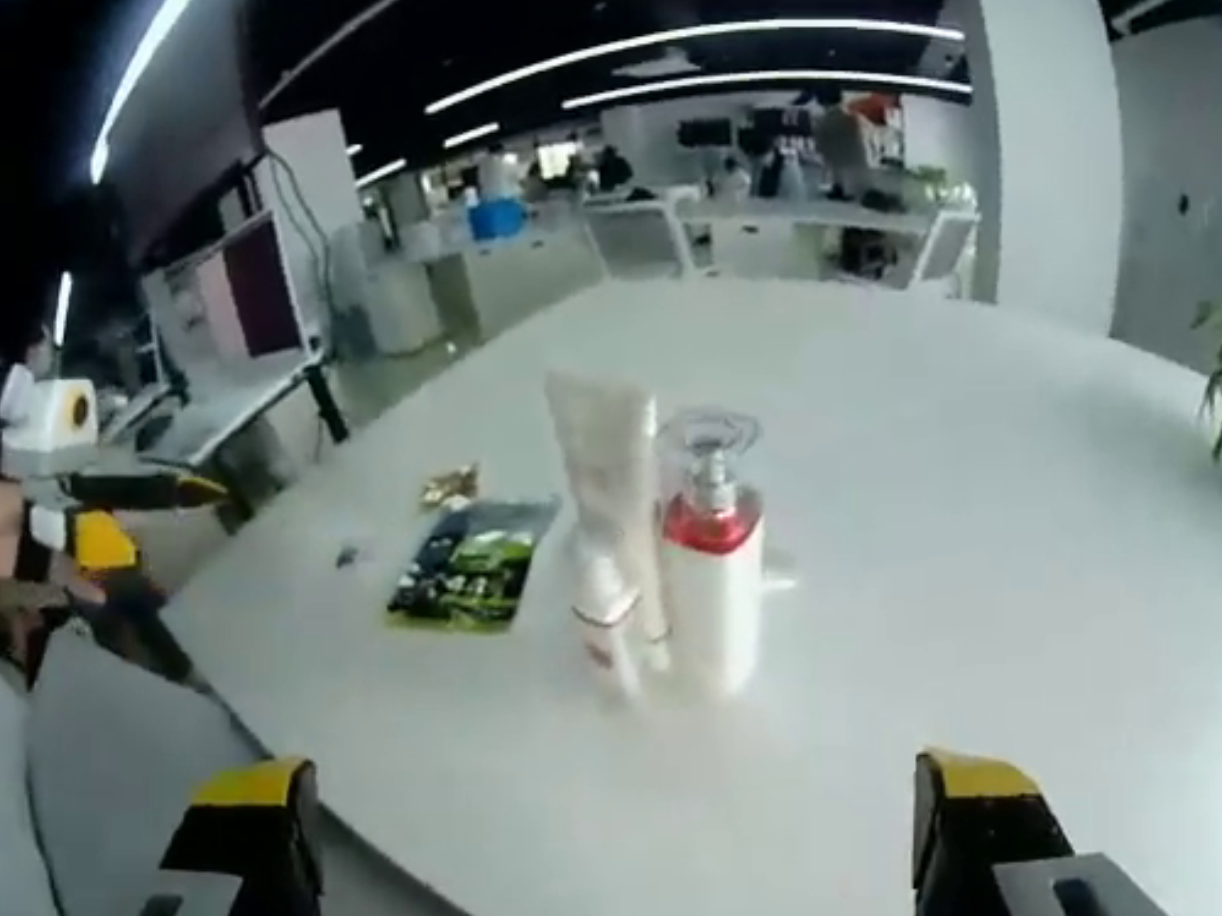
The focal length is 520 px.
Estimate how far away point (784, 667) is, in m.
0.303
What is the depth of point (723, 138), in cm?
406.8
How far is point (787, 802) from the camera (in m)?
0.237
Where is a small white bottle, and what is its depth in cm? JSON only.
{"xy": [603, 596], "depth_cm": 24.1}
